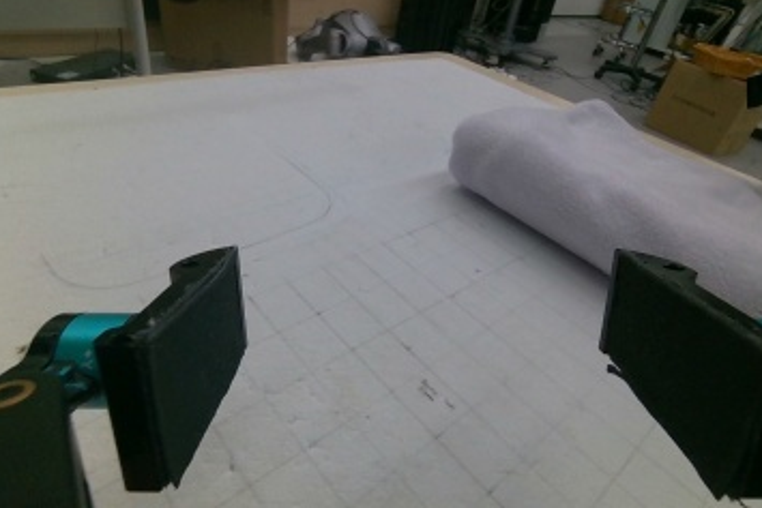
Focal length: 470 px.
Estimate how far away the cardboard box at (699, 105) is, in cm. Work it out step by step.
Real size ≈ 49.0 cm
Edge pixels: (661, 88), (752, 130)
Size in pixels = √((752 - 661)² + (130 - 88)²) = 100 px
Distance from the camera = focal length × real size / size in pixels = 470 × 49.0 / 100 = 230.3 cm
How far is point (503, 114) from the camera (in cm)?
28.7
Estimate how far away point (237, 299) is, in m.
0.095
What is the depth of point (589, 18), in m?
4.734
